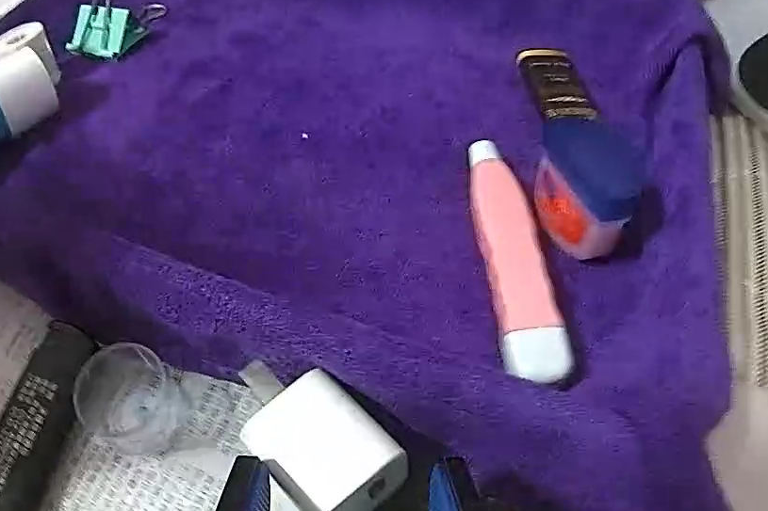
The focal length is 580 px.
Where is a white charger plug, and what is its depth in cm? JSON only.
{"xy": [324, 449], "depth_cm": 11.8}
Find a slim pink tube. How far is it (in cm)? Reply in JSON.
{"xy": [533, 338], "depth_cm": 14.1}
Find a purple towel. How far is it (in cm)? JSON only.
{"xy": [255, 185], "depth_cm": 19.1}
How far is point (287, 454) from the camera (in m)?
0.119
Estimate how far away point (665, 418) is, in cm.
10.2
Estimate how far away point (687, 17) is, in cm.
17.9
